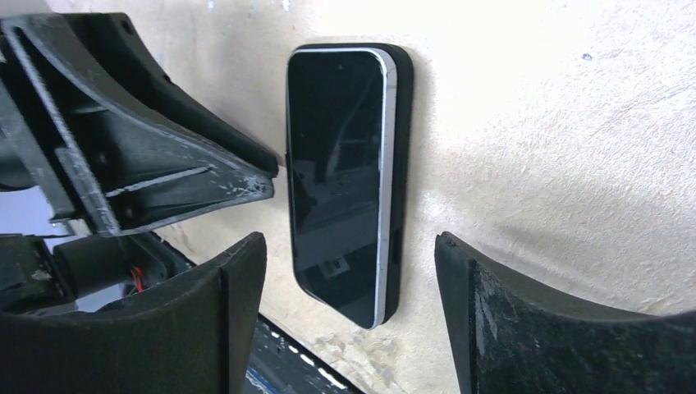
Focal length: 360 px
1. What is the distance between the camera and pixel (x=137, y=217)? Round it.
0.18 m.
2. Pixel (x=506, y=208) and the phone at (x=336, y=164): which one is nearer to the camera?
Pixel (x=506, y=208).
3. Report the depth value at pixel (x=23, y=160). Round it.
0.16 m.
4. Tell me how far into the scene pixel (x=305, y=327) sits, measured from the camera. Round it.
0.27 m.
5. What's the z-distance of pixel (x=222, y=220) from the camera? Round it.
0.29 m.
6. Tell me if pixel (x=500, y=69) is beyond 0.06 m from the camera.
Yes.
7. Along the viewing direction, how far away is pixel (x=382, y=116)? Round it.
0.16 m.
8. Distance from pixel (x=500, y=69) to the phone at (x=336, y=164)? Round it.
0.09 m.
